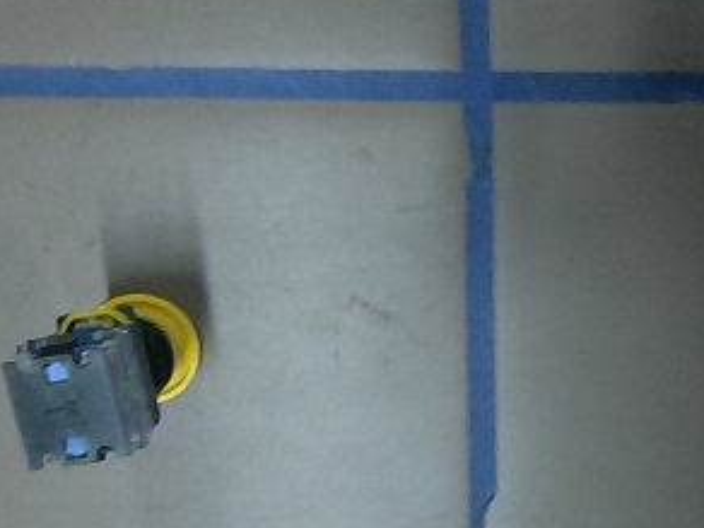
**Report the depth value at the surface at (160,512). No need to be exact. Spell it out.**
Forty-two centimetres.

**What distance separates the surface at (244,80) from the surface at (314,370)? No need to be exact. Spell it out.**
Ten centimetres.

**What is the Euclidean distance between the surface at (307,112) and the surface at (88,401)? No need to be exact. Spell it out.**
Twelve centimetres.

